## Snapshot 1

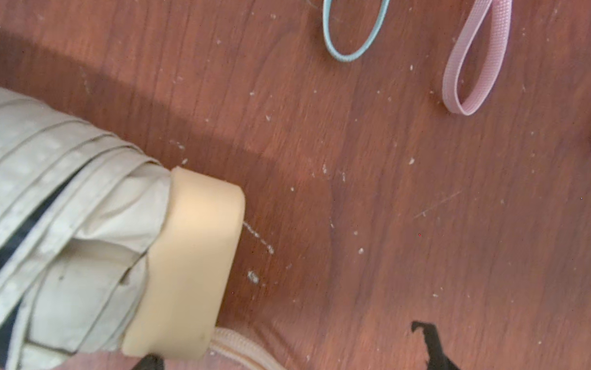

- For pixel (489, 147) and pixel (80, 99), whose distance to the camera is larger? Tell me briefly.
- Pixel (489, 147), by depth.
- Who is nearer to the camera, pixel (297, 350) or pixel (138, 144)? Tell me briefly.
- Pixel (138, 144) is closer.
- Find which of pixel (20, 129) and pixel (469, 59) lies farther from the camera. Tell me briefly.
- That would be pixel (469, 59).
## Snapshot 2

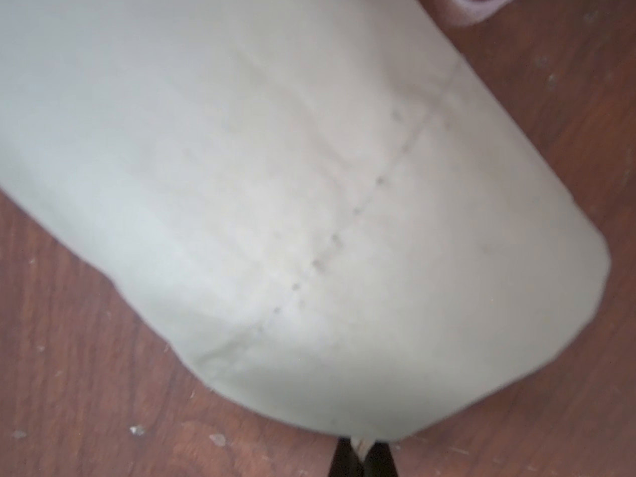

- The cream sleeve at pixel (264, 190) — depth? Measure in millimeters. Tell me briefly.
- I'd estimate 54 mm.
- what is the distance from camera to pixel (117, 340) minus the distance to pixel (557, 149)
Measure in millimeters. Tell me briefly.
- Depth difference is 35 mm.
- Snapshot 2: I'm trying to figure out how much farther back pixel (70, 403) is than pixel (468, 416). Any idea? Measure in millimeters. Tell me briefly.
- Pixel (70, 403) is farther by 24 mm.
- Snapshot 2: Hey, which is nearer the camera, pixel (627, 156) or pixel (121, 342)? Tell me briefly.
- That would be pixel (627, 156).
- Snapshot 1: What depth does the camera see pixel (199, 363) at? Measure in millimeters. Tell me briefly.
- Maybe 126 mm.
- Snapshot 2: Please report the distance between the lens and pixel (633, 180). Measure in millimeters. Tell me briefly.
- Roughly 69 mm from the viewpoint.
